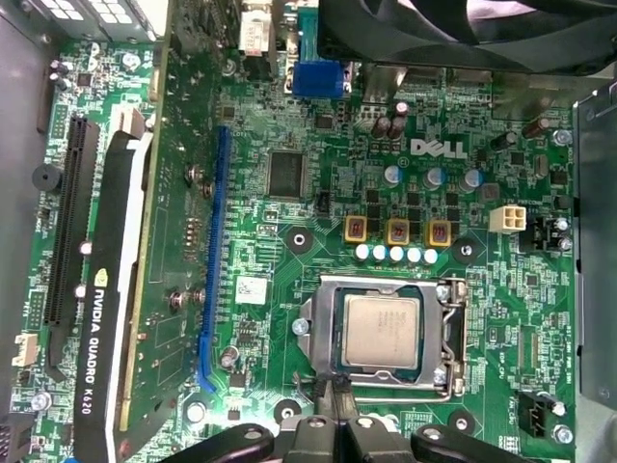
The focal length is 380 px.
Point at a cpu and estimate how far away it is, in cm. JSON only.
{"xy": [383, 331], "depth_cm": 16.1}
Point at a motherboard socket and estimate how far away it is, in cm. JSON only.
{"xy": [451, 333], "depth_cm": 16.5}
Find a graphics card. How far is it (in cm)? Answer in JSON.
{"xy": [107, 318], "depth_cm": 9.7}
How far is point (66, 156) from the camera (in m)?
0.16
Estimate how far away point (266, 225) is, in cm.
17.1
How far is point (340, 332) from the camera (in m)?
0.16
